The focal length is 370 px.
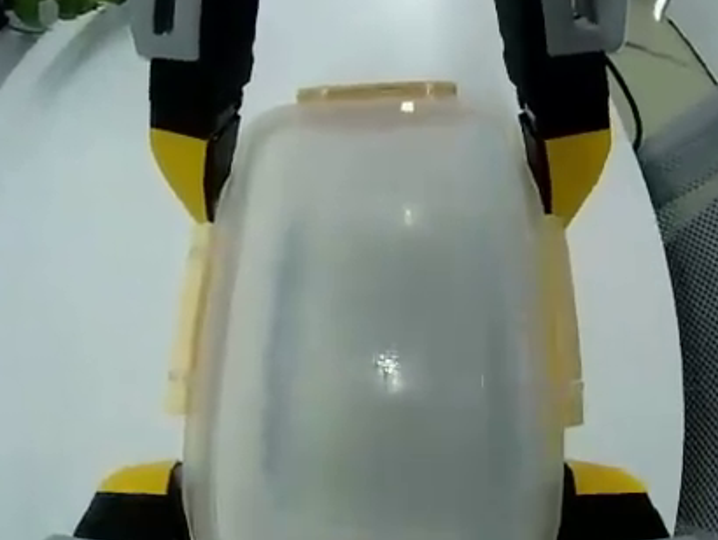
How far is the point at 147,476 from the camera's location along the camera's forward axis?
82 mm

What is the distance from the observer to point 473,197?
0.16m

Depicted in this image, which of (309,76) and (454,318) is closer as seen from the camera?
(454,318)

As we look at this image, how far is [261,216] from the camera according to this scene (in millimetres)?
166

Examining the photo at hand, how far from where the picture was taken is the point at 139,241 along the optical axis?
0.21m

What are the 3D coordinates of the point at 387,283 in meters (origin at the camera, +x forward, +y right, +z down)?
(0.150, 0.012, 0.005)

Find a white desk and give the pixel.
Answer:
(32,325)

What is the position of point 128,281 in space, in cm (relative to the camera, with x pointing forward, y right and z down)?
(20.5, -14.8, 0.5)

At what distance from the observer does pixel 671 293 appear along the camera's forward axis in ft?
0.51

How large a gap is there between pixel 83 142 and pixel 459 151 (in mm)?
352

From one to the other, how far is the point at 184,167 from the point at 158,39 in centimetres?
5.0

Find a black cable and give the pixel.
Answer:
[636, 113]

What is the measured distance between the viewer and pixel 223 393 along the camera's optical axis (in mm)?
139

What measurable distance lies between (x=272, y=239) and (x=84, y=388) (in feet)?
0.55

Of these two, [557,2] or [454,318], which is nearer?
[557,2]

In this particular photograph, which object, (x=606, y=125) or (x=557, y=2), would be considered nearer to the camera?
(x=557, y=2)

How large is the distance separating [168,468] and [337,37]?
31.1 centimetres

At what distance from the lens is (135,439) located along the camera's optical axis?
0.547 ft

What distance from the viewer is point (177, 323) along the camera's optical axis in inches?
7.44
